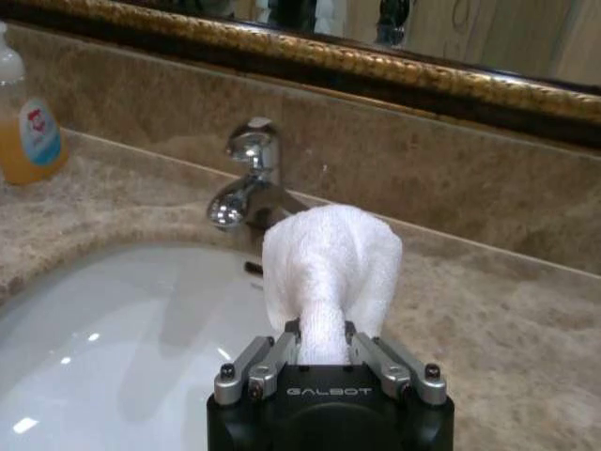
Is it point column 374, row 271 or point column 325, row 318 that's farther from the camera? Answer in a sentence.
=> From the camera's viewpoint, the farther of point column 374, row 271 and point column 325, row 318 is point column 374, row 271.
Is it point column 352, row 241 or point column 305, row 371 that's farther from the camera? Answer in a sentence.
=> From the camera's viewpoint, the farther of point column 352, row 241 and point column 305, row 371 is point column 352, row 241.
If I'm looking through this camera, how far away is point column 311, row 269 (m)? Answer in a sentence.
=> The estimated depth of point column 311, row 269 from the camera is 0.200m.
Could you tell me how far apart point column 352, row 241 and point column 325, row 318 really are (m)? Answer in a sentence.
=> A string stretched from point column 352, row 241 to point column 325, row 318 would measure 0.059m.
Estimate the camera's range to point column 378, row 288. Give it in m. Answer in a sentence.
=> From where the picture was taken, point column 378, row 288 is about 0.227m away.
